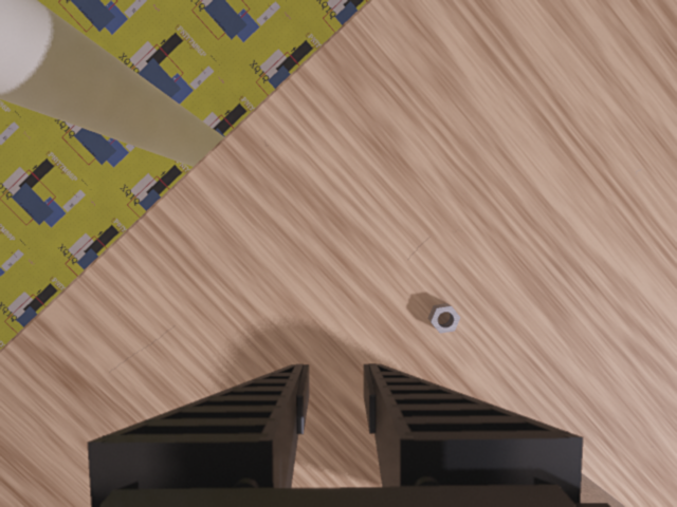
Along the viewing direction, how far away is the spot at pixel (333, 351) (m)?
Around 0.243 m.
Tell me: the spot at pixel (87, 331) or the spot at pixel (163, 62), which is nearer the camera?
The spot at pixel (87, 331) is closer.
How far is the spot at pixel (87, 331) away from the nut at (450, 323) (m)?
I'd say 0.229 m.
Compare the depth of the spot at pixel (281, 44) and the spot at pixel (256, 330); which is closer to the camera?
The spot at pixel (256, 330), by the look of it.
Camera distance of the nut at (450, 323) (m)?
It's 0.238 m away.
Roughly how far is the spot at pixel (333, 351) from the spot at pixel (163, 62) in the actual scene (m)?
About 1.154 m.
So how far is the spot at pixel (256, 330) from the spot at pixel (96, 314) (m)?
That's roughly 0.101 m.
